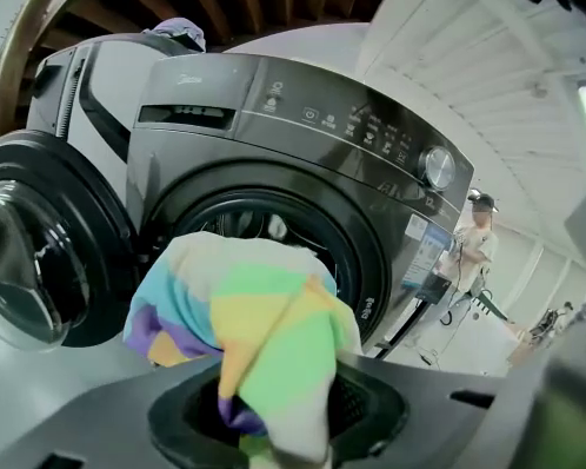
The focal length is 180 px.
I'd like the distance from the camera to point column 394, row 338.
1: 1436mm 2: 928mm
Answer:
2
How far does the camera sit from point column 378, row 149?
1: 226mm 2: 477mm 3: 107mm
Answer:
1
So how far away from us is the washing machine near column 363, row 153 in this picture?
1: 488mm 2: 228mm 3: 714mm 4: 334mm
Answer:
2
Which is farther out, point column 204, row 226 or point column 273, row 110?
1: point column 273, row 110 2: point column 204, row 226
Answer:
2
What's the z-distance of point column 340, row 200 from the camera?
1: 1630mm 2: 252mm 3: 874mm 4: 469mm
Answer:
2
